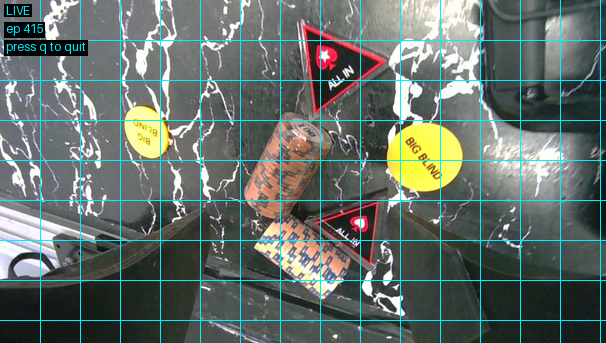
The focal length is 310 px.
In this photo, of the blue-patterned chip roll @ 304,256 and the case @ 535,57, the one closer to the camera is the case.
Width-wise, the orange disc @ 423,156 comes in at 0.048 metres.
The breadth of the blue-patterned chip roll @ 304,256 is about 0.038 metres.
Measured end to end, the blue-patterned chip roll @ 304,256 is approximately 0.068 metres.
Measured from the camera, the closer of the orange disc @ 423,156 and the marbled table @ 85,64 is the orange disc.
